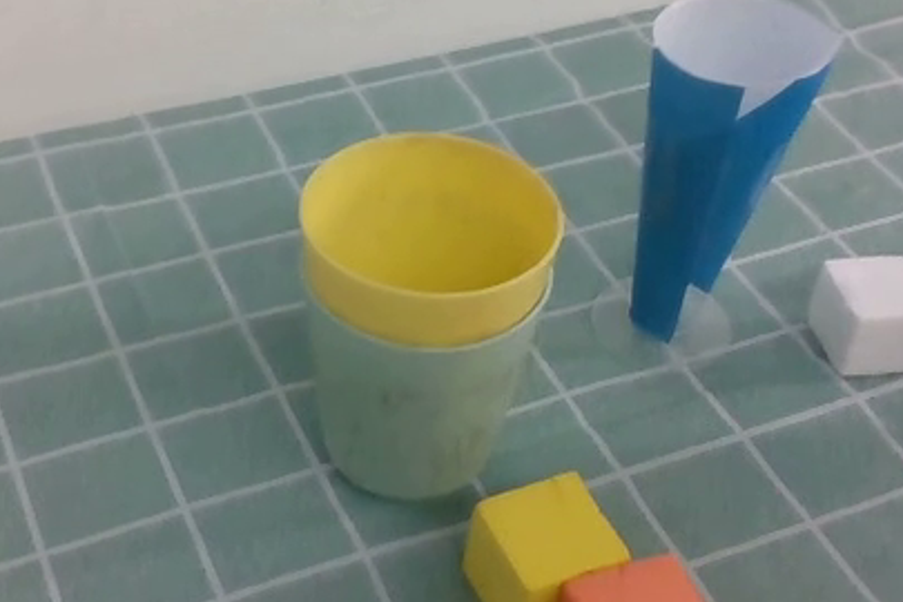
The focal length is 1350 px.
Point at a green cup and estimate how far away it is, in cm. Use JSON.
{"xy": [411, 418], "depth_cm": 43.0}
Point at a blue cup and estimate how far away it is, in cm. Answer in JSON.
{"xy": [743, 61], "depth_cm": 43.2}
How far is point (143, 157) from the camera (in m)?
0.618
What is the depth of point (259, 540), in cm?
46.4
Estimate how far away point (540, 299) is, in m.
0.415
